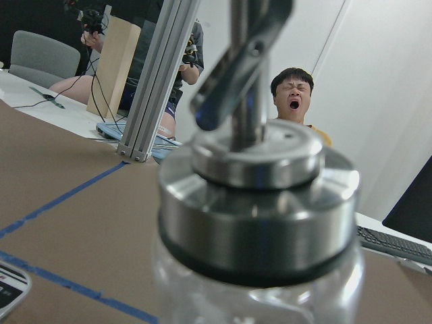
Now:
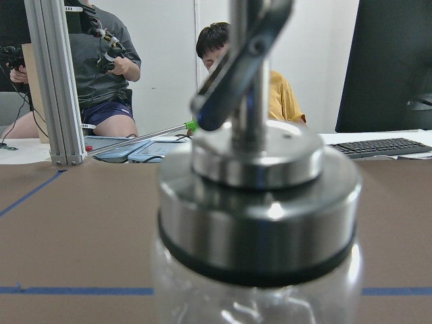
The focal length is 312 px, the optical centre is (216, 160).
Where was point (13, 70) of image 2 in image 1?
[87, 32]
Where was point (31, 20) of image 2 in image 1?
[161, 17]
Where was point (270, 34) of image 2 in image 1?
moved
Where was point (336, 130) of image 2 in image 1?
[383, 223]
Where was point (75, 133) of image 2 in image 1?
[152, 132]
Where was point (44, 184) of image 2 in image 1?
[109, 172]
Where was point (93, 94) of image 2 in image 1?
hidden
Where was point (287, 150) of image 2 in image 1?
moved
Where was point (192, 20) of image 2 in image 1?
hidden
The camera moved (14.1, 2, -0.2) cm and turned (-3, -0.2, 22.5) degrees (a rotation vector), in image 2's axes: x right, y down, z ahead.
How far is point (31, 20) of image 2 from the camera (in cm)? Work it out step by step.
In image 1: (161, 17)
Lens distortion: small
With the camera's turn undone = (161, 17) rotated by (3, 0.2, -22.5) degrees = (106, 30)
Disparity in x = 106 − 31 = 75 px
Pixels from centre = 106 − 216 = -110 px
Depth = (focal length × move right − pixels from centre × move ahead) ÷ disparity = (312 × 14.1 − (-110) × (-0.2)) ÷ 75 = (4399.2 − 22) ÷ 75 = 4377.2 ÷ 75 = 58.4 cm
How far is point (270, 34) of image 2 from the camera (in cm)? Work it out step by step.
In image 1: it moved, so can't triangulate
Estimated depth ≈ 16.3 cm
